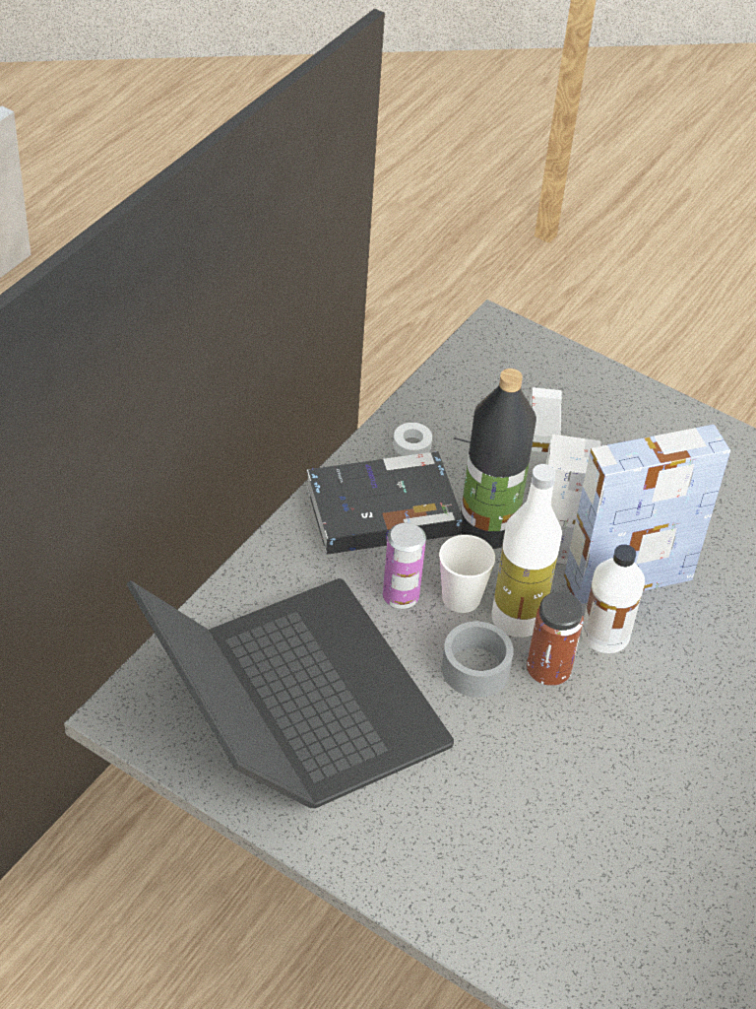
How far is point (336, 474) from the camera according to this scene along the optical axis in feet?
8.59

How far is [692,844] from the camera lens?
226.0 cm

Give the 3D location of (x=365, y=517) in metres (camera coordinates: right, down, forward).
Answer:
(-0.018, 0.020, 2.562)

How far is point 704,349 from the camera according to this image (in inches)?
156.24

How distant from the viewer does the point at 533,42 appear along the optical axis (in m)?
4.73

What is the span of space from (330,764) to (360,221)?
1075 mm

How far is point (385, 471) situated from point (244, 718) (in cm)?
52.4

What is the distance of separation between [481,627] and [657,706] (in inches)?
10.42

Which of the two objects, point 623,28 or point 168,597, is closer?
point 168,597

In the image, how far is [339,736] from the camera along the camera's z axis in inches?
91.64

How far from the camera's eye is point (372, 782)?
2.29 m

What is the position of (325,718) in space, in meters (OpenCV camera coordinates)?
(-0.071, 0.288, 2.346)

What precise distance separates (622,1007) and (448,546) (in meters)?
0.69

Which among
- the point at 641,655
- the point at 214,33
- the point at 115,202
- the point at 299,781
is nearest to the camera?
the point at 299,781

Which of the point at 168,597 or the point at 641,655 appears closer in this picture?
the point at 641,655

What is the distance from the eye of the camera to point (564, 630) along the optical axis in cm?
232.5

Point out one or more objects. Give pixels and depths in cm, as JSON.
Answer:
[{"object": "box", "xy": [648, 505], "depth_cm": 239.4}]

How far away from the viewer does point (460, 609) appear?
2.49 meters
